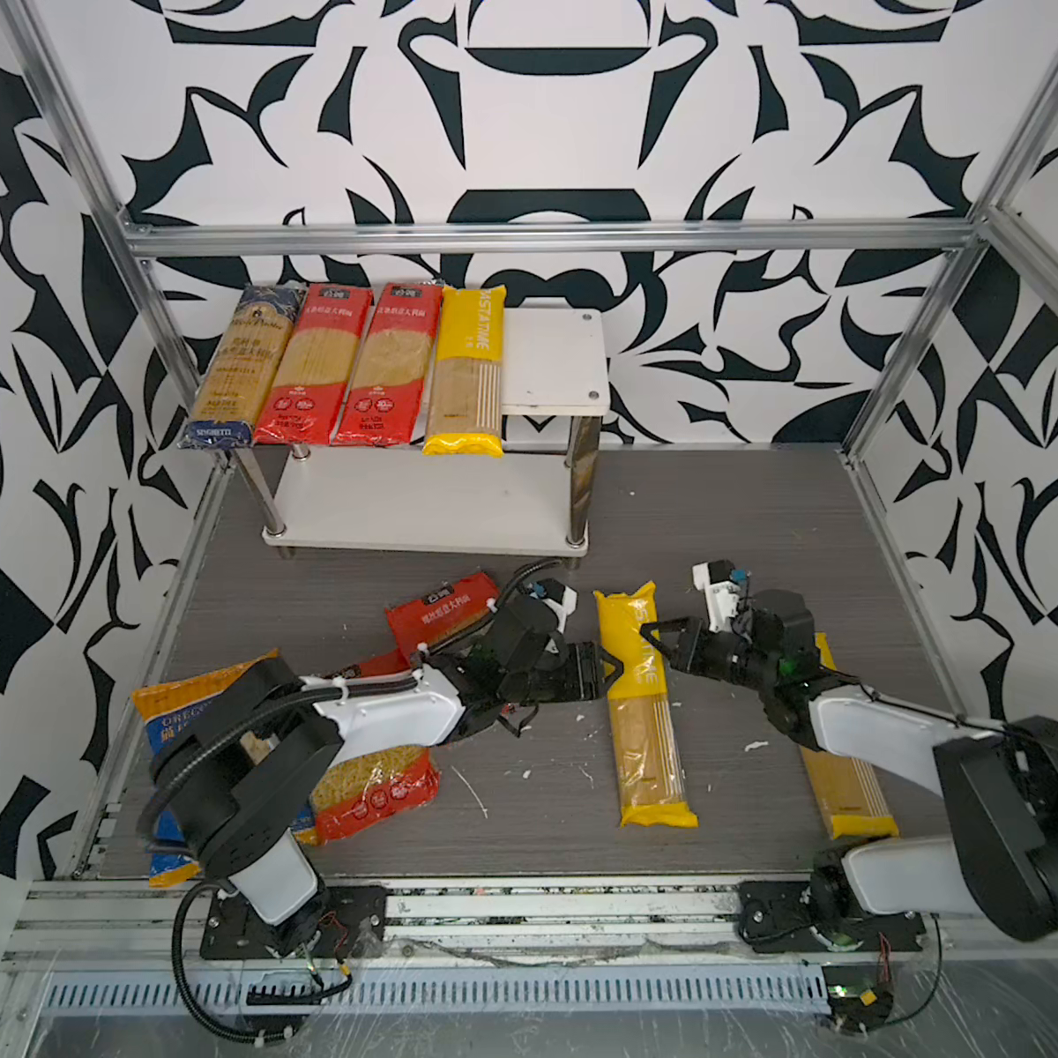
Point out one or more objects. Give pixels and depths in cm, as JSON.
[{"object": "blue-ended spaghetti bag", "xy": [238, 375], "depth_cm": 80.1}, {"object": "aluminium frame", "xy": [152, 238], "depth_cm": 94.6}, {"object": "white slotted cable duct", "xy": [754, 987], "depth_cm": 72.0}]
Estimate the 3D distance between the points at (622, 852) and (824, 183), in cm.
92.4
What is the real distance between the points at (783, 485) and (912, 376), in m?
0.27
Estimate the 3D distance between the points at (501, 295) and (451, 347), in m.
0.14
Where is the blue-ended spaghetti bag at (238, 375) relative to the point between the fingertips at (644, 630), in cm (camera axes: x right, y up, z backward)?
-50.5, 32.3, 9.7
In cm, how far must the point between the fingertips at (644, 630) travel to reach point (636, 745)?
14.7
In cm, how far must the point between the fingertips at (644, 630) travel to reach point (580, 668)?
16.6
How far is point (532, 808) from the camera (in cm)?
84.3
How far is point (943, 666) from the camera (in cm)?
101.9
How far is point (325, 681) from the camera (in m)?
0.53
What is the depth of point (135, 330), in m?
1.02
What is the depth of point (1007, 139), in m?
0.88
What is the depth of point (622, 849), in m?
0.81
